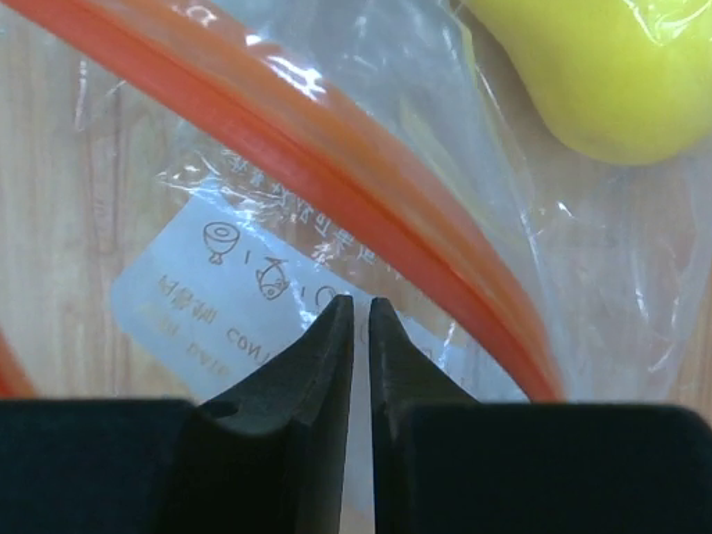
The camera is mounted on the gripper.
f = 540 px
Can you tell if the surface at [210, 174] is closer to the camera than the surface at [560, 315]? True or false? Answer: True
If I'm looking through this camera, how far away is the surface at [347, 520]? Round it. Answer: About 7 in
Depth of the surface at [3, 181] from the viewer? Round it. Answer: About 6 in
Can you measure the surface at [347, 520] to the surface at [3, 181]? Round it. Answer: About 6 in
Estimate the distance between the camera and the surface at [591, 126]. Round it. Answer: About 6 in
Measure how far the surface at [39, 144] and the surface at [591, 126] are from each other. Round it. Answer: About 6 in
